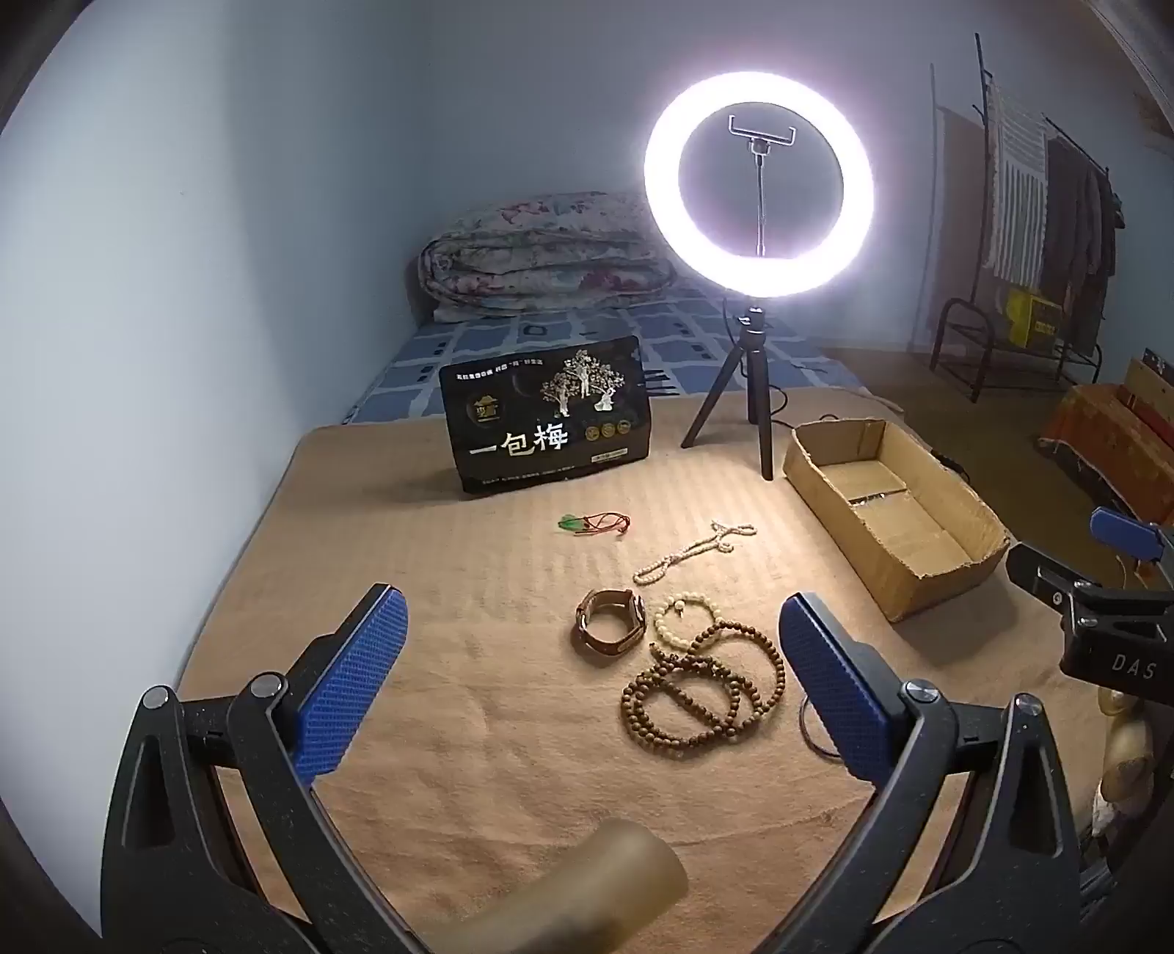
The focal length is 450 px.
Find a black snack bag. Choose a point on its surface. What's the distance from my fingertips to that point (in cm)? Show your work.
Where the fingertips would meet: at (587, 581), depth: about 13.1 cm
Black snack bag: at (547, 419), depth: about 50.9 cm
Forward = object depth - fingertip depth = 50.9 - 13.1 = 37.8 cm
Right of the fingertips: about -4.5 cm
Down from the fingertips: about -8.5 cm
Distance = sqrt(forward^2 + right^2 + down^2) = sqrt(37.8^2 + (-4.5)^2 + (-8.5)^2) = 39.0 cm
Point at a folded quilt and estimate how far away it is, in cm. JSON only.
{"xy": [544, 254], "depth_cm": 111.0}
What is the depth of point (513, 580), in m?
0.41
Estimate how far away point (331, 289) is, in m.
0.69
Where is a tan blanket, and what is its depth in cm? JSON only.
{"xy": [478, 734], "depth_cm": 28.1}
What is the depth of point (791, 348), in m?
0.94
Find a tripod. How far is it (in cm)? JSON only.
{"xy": [760, 199], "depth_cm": 41.3}
